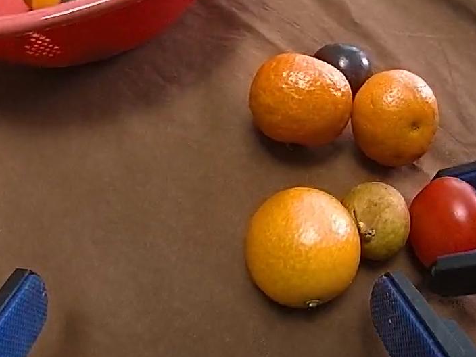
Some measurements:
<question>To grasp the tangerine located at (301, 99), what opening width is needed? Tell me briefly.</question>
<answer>A grasp on the tangerine located at (301, 99) requires a jaw opening of about 38 millimeters.</answer>
